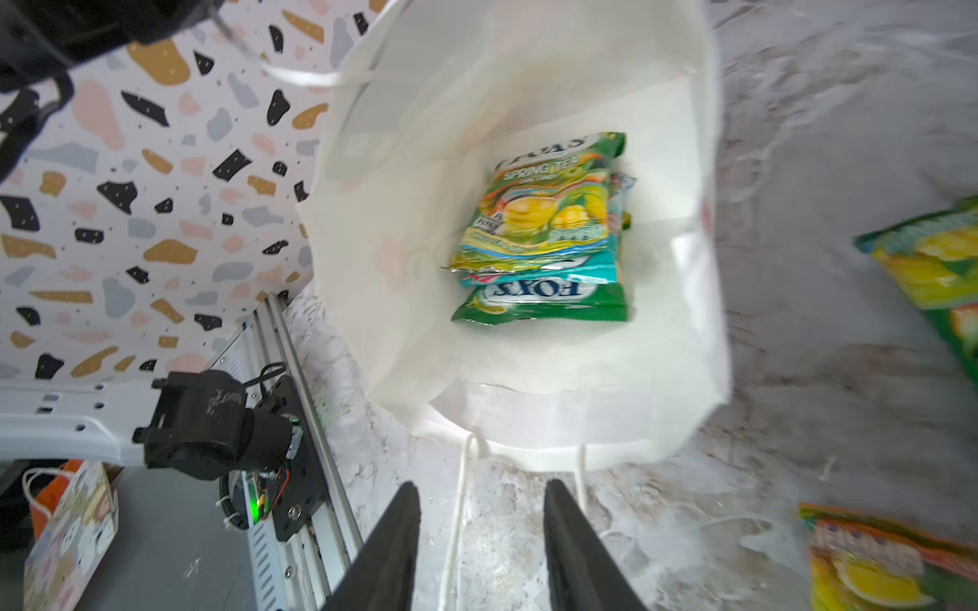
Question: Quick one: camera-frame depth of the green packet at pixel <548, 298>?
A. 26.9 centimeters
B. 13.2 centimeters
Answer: A.

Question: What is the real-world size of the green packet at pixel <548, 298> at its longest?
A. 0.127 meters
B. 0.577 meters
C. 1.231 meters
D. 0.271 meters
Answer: A.

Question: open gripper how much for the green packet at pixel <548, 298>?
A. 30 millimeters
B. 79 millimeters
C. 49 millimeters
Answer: A.

